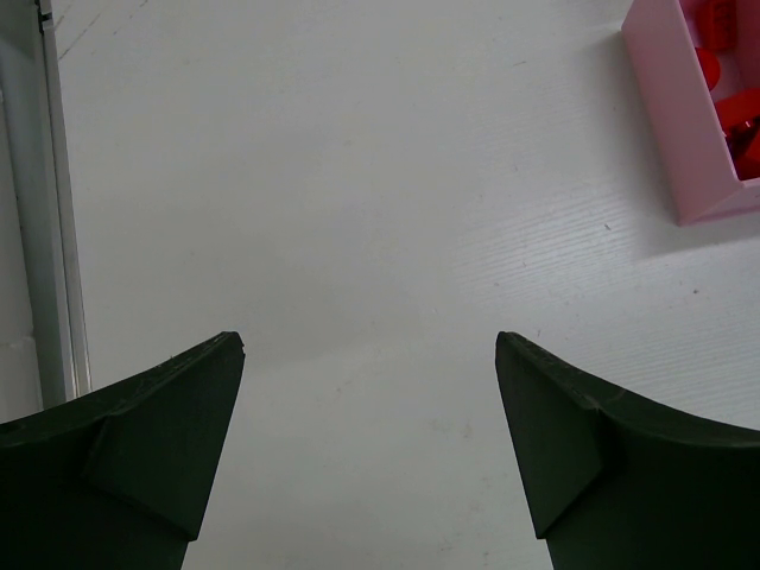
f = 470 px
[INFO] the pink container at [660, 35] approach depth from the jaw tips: 24.3 centimetres.
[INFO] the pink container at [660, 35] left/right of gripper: Right.
